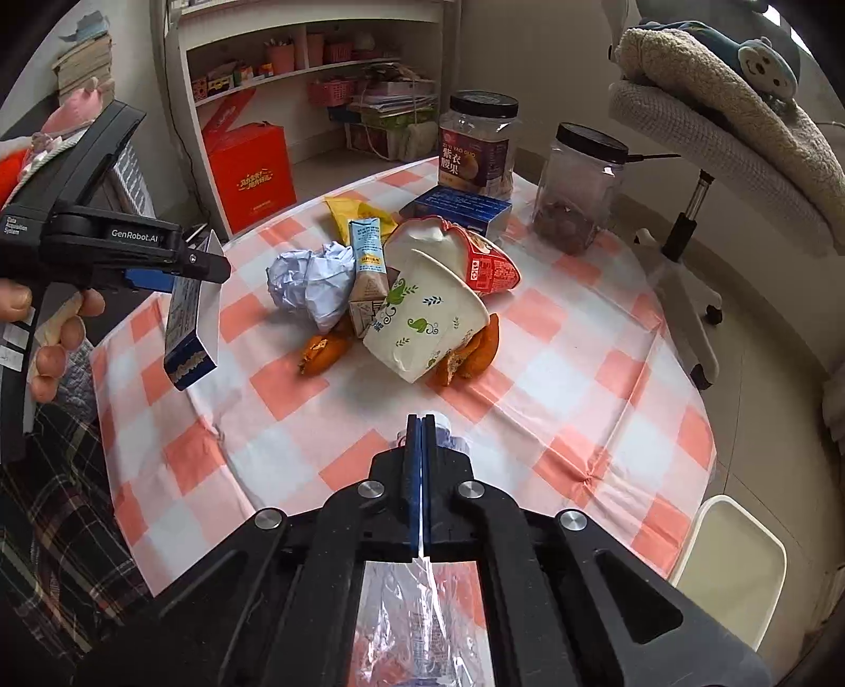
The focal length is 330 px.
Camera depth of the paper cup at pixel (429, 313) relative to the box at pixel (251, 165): closer.
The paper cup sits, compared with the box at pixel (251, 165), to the right in the photo.
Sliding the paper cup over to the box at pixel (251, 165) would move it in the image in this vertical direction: up.
